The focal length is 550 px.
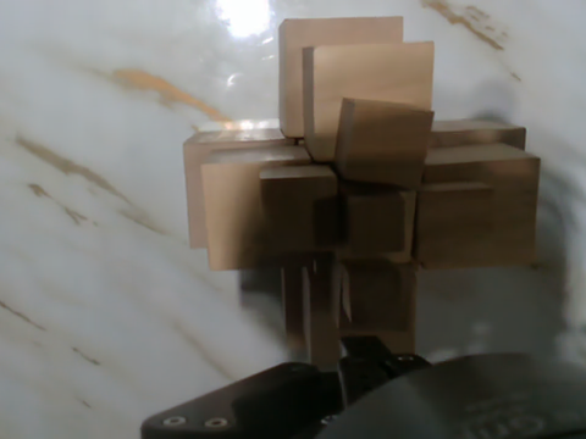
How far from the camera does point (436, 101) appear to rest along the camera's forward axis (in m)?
0.344

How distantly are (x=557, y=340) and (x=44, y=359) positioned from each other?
354 millimetres

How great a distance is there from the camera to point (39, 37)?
0.321 m

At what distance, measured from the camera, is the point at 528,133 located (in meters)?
0.352

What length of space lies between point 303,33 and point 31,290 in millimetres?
244

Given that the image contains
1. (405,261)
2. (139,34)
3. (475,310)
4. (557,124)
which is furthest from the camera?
(475,310)

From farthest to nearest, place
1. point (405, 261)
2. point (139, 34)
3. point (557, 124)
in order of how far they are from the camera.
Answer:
point (557, 124), point (139, 34), point (405, 261)

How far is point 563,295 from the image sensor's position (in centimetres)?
38.3

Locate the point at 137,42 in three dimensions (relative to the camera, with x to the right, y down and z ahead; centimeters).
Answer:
(-9.2, -10.5, 32.5)

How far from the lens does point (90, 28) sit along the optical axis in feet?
1.056

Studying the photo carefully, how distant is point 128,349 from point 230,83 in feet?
0.631

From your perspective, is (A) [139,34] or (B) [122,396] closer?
(A) [139,34]

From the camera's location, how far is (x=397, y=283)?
21.6 cm

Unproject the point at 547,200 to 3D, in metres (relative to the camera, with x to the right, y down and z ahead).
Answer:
(0.163, -0.012, 0.365)

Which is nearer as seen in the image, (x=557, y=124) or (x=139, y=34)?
(x=139, y=34)

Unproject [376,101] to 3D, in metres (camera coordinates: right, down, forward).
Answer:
(0.032, -0.045, 0.211)

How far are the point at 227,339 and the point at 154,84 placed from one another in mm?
175

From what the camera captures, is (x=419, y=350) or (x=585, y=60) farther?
(x=419, y=350)

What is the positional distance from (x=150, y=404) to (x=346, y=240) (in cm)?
24.8

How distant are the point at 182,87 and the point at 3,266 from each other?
0.550ft

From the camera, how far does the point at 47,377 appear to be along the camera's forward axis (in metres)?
0.378

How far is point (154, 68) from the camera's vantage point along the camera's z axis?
330mm

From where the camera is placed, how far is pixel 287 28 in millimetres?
270
